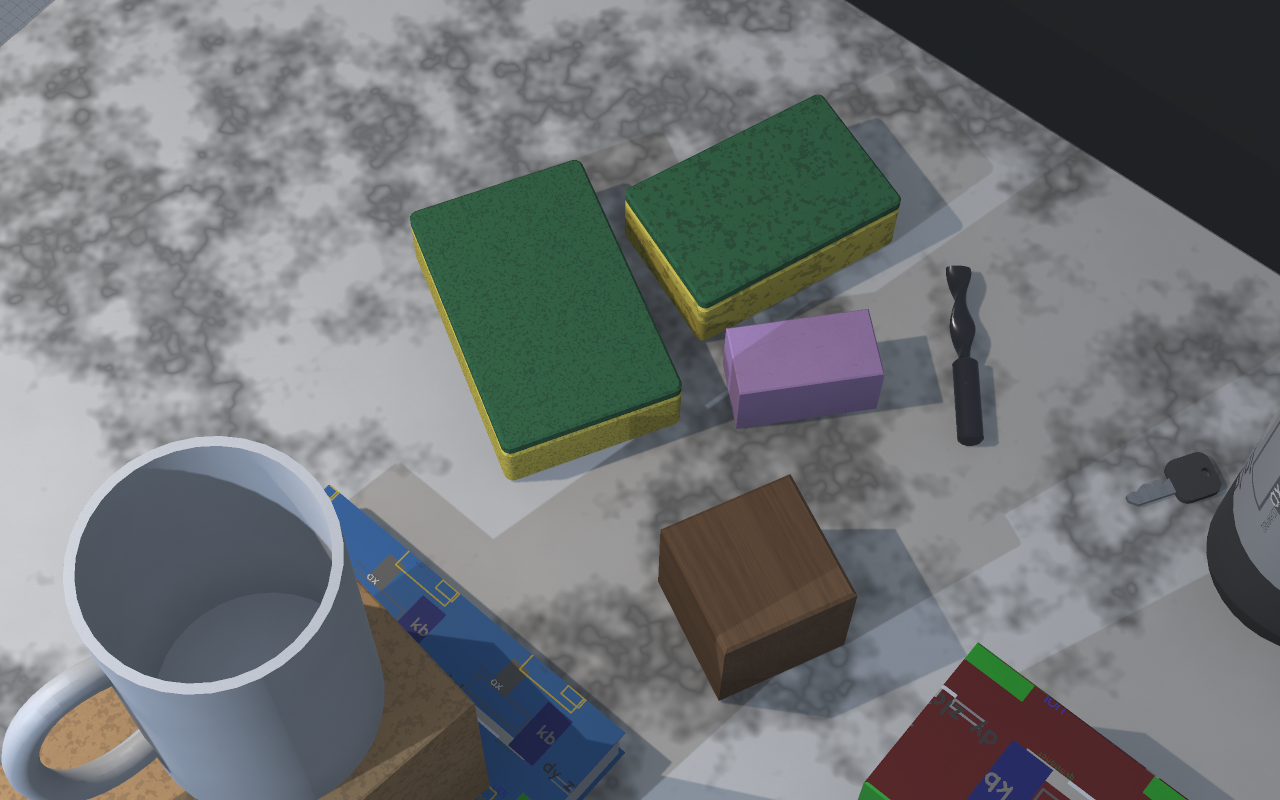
Estimate depth: point column 104, row 464. 82.1cm
Compare point column 74, row 606 with the key at column 1181, row 482: which one is closer to the camera? Point column 74, row 606
What distance is there between the block at column 755, row 586 and point column 378, row 556? 14.2cm
The sponge at column 546, row 319 or point column 346, row 598: which one is nearer the camera? Point column 346, row 598
How far into the scene is the block at column 755, row 586, counting from the camera? 74.5cm
From this vantage point, how far off is point column 378, row 556? 77.9cm
Estimate, in the real 3D scene, the distance from the sponge at column 546, row 319 to the key at column 1181, row 482. 25.4cm
